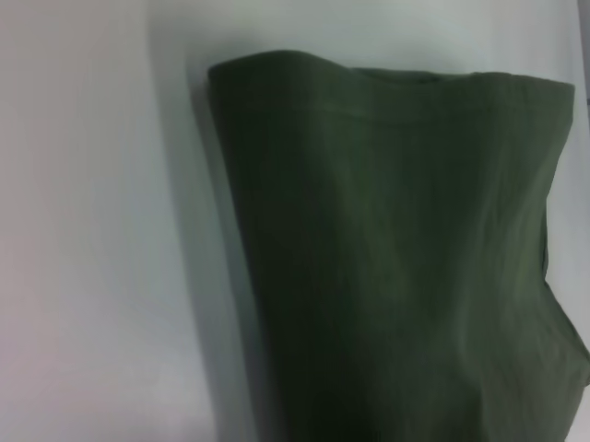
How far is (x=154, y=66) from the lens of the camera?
0.532 ft

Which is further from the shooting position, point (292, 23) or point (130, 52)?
point (292, 23)

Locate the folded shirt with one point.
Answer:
[396, 258]

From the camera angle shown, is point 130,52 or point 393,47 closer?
point 130,52

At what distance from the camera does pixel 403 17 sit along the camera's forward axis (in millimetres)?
292

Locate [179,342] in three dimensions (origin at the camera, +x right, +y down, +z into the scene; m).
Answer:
(-0.032, 0.035, 0.165)

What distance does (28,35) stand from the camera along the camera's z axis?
134mm

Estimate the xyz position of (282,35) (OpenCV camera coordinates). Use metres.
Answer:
(-0.002, -0.071, 0.212)

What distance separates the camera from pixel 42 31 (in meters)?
0.14

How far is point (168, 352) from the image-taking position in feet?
0.53

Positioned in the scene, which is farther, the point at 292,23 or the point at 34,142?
the point at 292,23

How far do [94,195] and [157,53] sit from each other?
0.05 metres

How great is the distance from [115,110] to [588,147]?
0.64 metres

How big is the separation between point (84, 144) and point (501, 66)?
0.36m

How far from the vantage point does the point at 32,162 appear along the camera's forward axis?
0.435 feet

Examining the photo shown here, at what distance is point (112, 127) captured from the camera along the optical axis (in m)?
0.15

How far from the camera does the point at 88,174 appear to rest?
0.470 feet

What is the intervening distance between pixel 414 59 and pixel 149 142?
186mm
